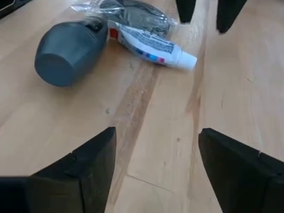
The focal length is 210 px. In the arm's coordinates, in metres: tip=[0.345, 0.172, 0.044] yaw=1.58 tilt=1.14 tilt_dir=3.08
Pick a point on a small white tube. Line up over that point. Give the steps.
Small white tube: pixel (151, 46)
Spot straight below the gripper: (141, 174)
Offset right in the image ≈ 0.007 m
Offset up in the image ≈ 0.124 m
Image right, in the arm's axes = (cos(yaw), sin(yaw)) = (cos(1.58), sin(1.58)) = (-0.009, 1.000)
Image up, in the arm's axes = (-sin(yaw), cos(yaw)) = (-1.000, -0.009)
Move = offset right × image right + offset up × image up = 0.007 × (-0.009, 1.000) + 0.124 × (-1.000, -0.009) = (-0.124, 0.006) m
Goal = tip + move = (0.345, 0.172) + (-0.124, 0.006) = (0.221, 0.178) m
Distance to move = √((-0.124)² + 0.006²) = 0.124 m
Lined up already (within 0.02 m)? 0.124 ≥ 0.02, so no
